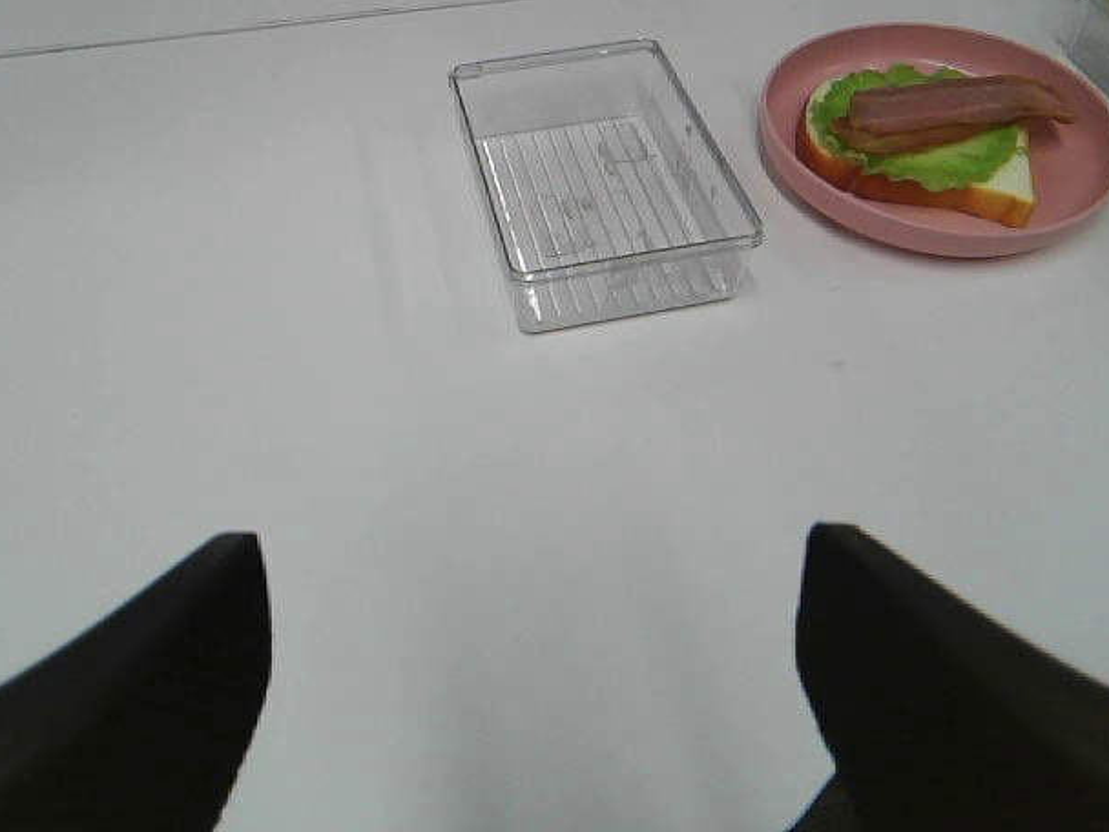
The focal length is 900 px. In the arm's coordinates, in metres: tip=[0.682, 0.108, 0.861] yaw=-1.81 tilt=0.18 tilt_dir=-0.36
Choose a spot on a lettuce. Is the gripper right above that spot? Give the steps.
Lettuce: at (958, 165)
Spot straight below the gripper: (504, 309)
Offset right in the picture ≈ 0.222 m
Offset up in the picture ≈ 0.070 m
Picture right, in the arm's axes = (cos(yaw), sin(yaw)) = (cos(-1.81), sin(-1.81)) = (-0.237, -0.972)
Picture up, in the arm's axes = (-sin(yaw), cos(yaw)) = (0.972, -0.237)
Move = offset right × picture right + offset up × picture up = 0.222 × (-0.237, -0.972) + 0.070 × (0.972, -0.237) = (0.015, -0.232) m
Target = tip + move = (0.682, 0.108) + (0.015, -0.232) = (0.697, -0.124) m
Distance to move = √(0.015² + (-0.232)²) = 0.232 m
Lined up (within 0.02 m)? 0.232 ≥ 0.02, so no
